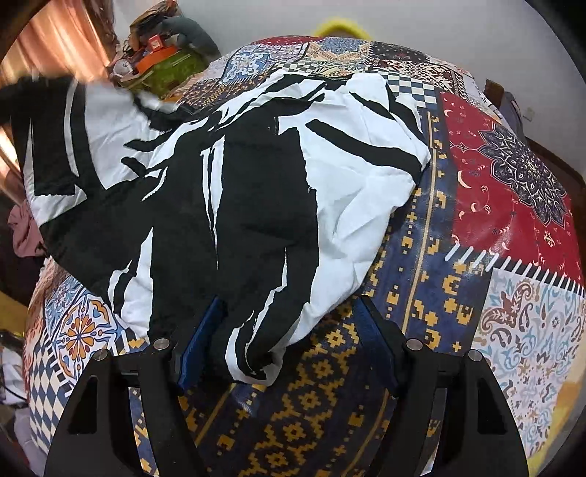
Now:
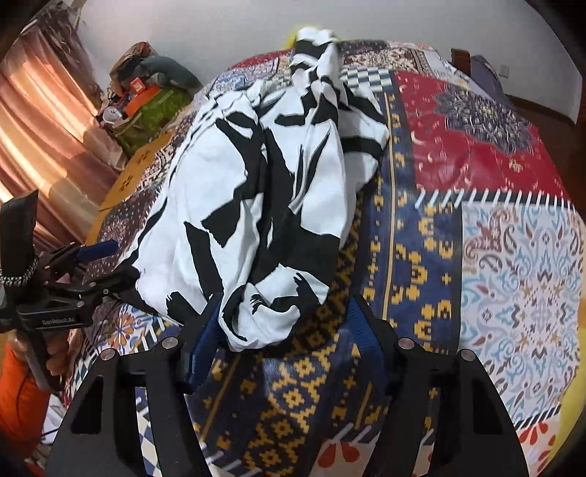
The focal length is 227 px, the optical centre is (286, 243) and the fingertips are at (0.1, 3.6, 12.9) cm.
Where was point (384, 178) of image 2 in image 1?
[418, 215]
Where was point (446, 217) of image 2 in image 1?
[473, 280]
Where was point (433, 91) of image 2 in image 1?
[480, 127]
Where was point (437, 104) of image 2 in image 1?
[484, 144]
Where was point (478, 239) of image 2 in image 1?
[497, 310]
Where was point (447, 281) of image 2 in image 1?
[456, 348]
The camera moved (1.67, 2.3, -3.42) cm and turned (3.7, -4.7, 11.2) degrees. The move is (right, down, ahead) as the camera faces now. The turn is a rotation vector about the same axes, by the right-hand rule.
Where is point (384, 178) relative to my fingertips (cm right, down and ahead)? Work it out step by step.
In image 1: (418, 215)
Lens distortion: too large to triangulate
Estimated depth ≈ 15.8 cm
Right of the camera ≈ 7.6 cm
Down from the camera ≈ -5.0 cm
Offset = (right, down, depth) - fingertips = (7.6, -5.0, 15.8) - (0.1, 3.6, 12.9) = (7.5, -8.6, 2.9) cm
Between the fingers? no
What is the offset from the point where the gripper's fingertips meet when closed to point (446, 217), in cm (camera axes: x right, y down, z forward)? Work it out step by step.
In image 1: (473, 280)
Lens distortion: too large to triangulate
Estimated depth ≈ 12.6 cm
Right of the camera ≈ 10.9 cm
Down from the camera ≈ -1.8 cm
Offset = (right, down, depth) - fingertips = (10.9, -1.8, 12.6) - (0.1, 3.6, 12.9) = (10.8, -5.4, -0.3) cm
Between the fingers? no
